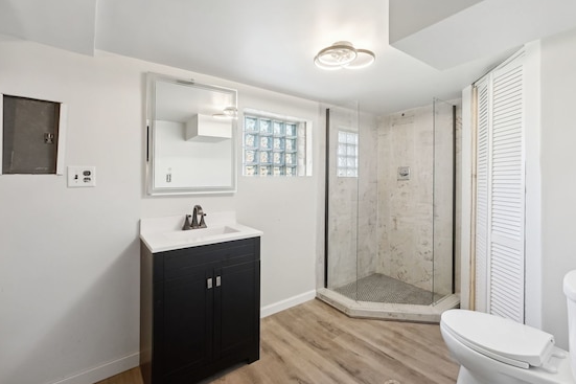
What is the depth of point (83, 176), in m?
1.746
